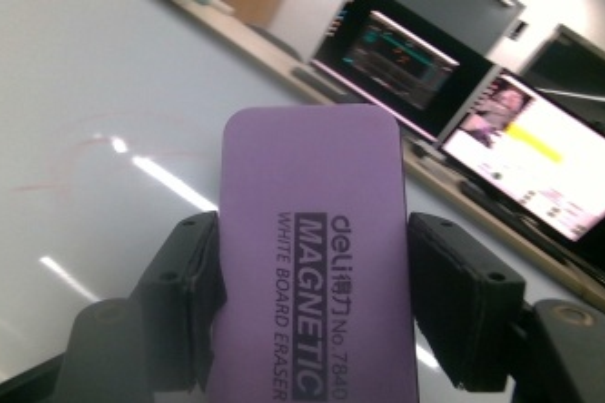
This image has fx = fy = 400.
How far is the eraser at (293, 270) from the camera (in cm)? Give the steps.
True span: about 4.3 cm
Edge pixels: (222, 270), (406, 270)
Span in the image = 406 - 222 = 184 px
Distance = focal length * true span / span in the image = 400 * 4.3 / 184 = 9.3 cm
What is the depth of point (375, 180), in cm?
9.6
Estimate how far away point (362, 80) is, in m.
1.51
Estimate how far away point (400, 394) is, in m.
0.09
